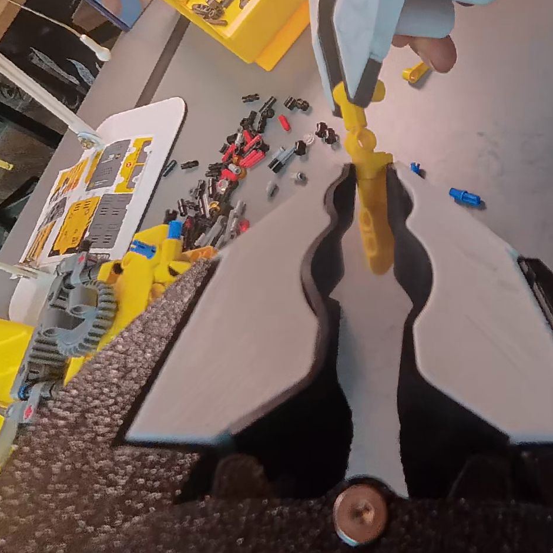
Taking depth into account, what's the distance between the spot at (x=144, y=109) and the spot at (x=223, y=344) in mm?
469 mm.

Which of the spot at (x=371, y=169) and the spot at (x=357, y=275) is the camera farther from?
The spot at (x=357, y=275).

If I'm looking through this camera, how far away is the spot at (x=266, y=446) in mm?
72 mm.

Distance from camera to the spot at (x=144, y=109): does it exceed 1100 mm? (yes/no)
No.

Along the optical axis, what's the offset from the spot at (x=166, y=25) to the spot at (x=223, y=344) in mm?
-477 mm.

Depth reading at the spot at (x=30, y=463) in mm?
72 mm.

